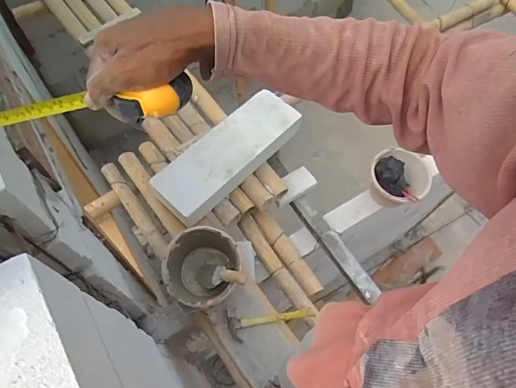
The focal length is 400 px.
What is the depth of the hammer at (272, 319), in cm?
129.0
